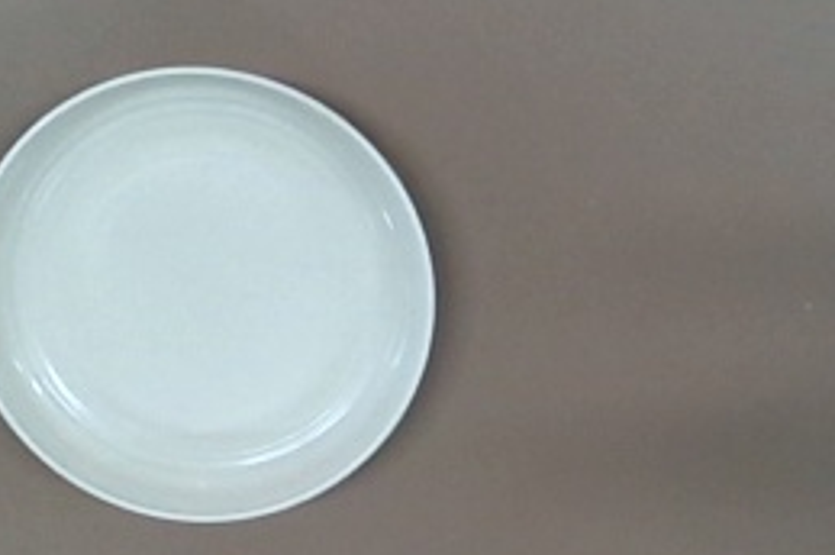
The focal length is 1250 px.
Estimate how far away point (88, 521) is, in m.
0.580
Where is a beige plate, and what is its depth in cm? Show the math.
Location: (201, 292)
Opposite edges: (199, 69), (199, 521)
Span in the image = 521 − 69 = 452 px
Real span ≈ 19.9 cm
Depth = focal length × real span ÷ span in the image = 1250 × 19.9 ÷ 452 = 55.0 cm
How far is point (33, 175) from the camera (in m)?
0.524
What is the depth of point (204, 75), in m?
0.507
